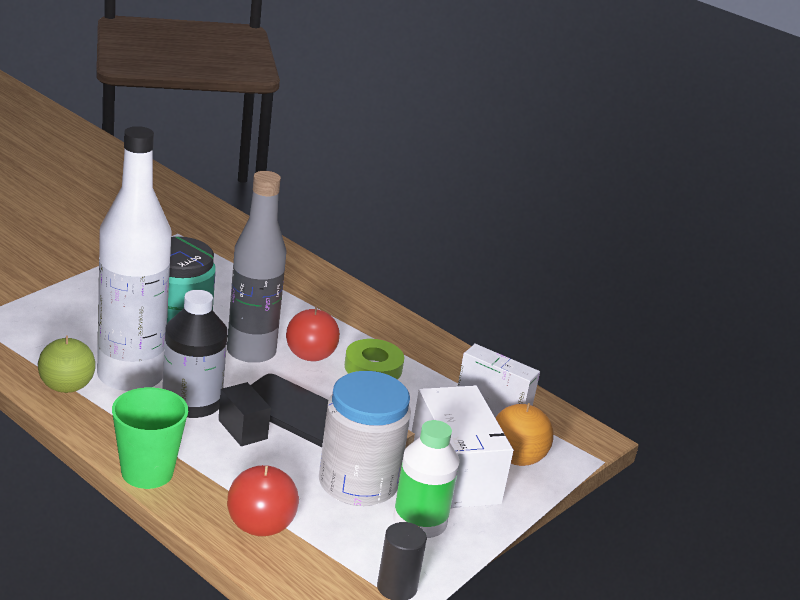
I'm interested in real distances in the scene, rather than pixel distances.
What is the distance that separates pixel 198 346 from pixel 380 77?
3.292 meters

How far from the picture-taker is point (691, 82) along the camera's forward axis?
16.305 feet

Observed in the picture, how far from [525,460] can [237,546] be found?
0.336 metres

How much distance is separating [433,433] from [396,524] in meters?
0.101

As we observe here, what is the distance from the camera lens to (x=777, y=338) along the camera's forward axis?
11.073 ft

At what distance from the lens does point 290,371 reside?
1.553 meters

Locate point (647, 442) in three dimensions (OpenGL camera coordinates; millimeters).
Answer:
(548, -315, -2899)

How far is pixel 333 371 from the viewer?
156.5 cm

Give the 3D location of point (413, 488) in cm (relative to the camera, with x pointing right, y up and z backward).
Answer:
(1.3, -18.7, -130.1)

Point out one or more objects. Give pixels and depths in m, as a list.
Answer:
- cylinder (401, 561): 1.219 m

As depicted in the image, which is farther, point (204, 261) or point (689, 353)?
point (689, 353)

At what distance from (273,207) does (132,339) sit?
21.4 centimetres

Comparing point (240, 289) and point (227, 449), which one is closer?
point (227, 449)

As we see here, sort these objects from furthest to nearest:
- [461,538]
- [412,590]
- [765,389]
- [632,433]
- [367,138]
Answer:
[367,138] → [765,389] → [632,433] → [461,538] → [412,590]

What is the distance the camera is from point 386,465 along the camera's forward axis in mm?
1332

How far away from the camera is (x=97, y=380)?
1.486 meters

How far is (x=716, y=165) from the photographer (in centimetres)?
430.6

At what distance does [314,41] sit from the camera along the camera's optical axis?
15.769 ft
